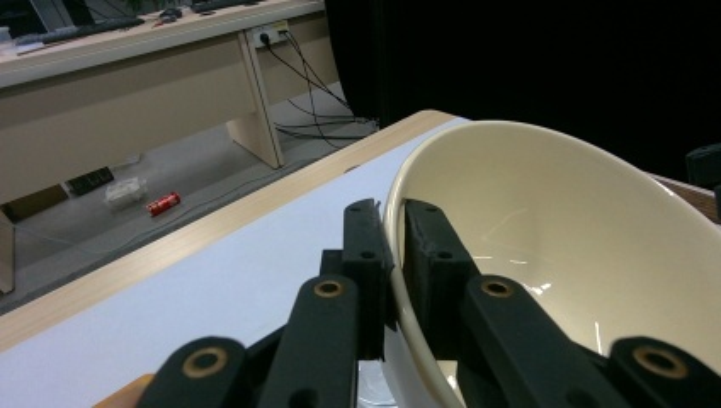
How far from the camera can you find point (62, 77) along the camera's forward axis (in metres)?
1.216

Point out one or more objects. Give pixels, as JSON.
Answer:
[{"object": "cream bowl", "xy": [551, 237]}]

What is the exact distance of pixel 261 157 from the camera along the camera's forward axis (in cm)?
202.5

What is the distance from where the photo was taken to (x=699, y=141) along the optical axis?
3.247 ft

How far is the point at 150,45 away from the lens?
1.319 metres

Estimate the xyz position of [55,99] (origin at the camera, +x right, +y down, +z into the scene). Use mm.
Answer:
(-1025, -355, 1232)

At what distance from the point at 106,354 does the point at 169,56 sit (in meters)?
1.368

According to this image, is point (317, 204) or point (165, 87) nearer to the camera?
point (317, 204)

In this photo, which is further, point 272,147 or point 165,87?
point 272,147

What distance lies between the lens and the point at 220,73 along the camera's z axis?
5.084ft

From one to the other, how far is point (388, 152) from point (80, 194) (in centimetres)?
204.7

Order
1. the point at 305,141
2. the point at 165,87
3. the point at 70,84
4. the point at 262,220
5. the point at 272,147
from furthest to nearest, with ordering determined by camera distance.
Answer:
the point at 305,141 → the point at 272,147 → the point at 165,87 → the point at 70,84 → the point at 262,220

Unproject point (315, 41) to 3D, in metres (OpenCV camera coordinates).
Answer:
(-0.207, -0.766, 1.725)

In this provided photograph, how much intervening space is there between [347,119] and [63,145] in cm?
145.0

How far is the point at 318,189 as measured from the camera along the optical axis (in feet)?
1.645

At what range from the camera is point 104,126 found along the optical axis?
1.364m

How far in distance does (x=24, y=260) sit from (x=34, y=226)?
0.271 meters

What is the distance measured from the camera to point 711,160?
246mm
